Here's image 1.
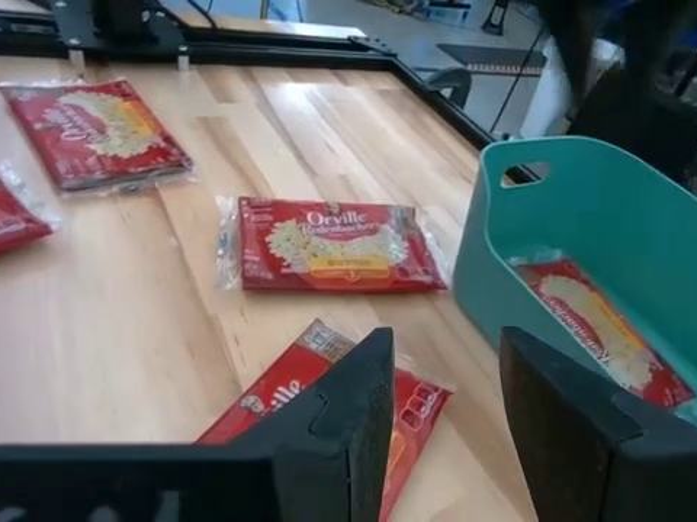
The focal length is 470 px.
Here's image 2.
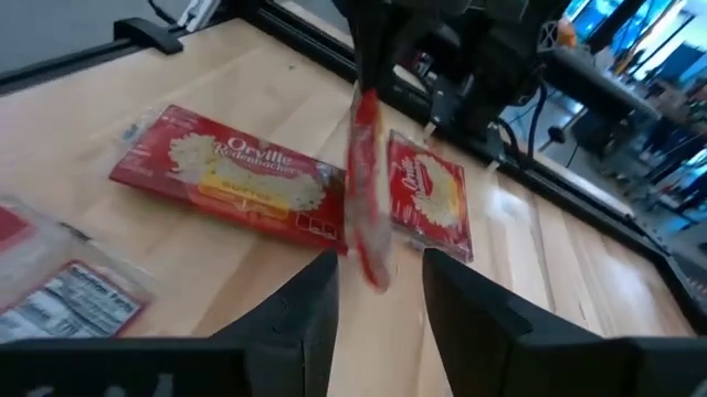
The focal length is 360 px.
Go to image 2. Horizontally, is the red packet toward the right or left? Left
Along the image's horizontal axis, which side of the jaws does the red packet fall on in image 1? Right
